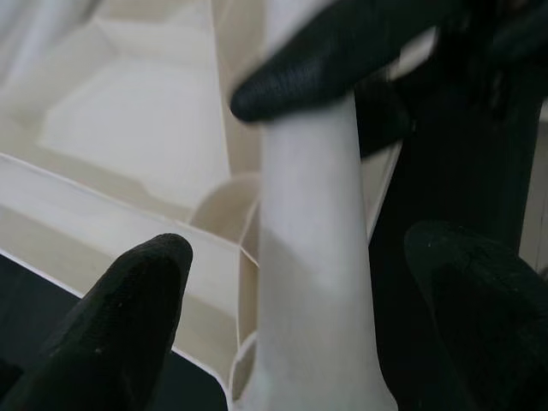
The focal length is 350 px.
1. Find the distance between the leg at (312, 282) and the camera.
About 9.5 centimeters
2. Is the surface at (270, 293) out past 5 centimeters from the camera? Answer yes or no.
Yes
3. At what distance from the camera does the surface at (358, 346) appear?
About 8.8 centimeters
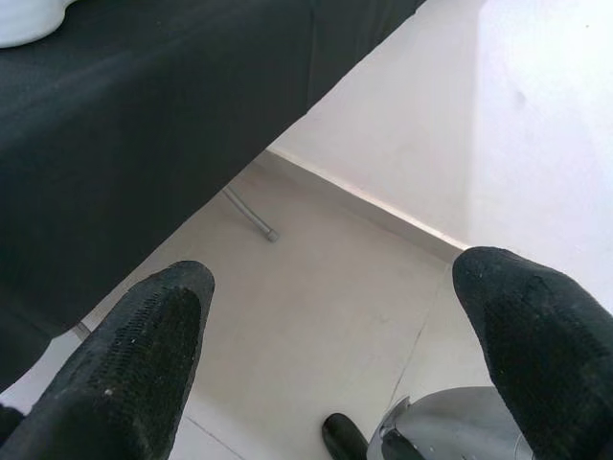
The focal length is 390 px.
4. Find the distance between the thin metal strut at (250, 214) and the camera.
About 110.6 centimeters
5. Is the surface at (22, 65) out past 40 centimeters from the camera? Answer yes or no.
No
6. At what distance from the camera does the surface at (554, 77) appear?
About 62.8 centimeters
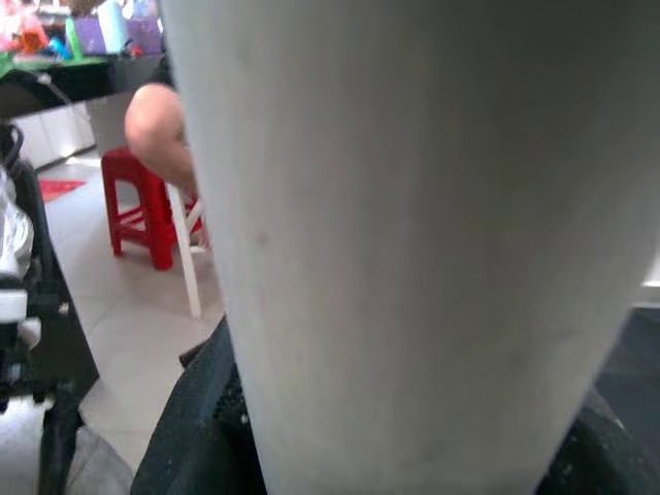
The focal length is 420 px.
7. Find the distance between the surface at (587, 427) and the camera.
About 6.4 centimeters
8. Is the surface at (626, 67) out past 2 centimeters from the camera? Answer yes or no.
Yes
9. At what distance from the camera does the surface at (366, 367) appear?
About 5.5 centimeters
